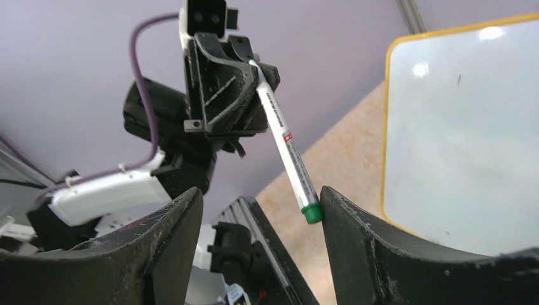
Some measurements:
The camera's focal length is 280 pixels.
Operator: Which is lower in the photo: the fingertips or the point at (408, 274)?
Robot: the point at (408, 274)
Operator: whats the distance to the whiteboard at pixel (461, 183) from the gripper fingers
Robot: ~29.4 cm
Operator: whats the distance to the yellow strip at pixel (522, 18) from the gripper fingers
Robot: ~29.6 cm
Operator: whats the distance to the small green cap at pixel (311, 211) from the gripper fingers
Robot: ~3.0 cm
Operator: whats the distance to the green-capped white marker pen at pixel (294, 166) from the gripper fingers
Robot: ~2.2 cm
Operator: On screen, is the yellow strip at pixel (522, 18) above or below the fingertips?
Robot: above
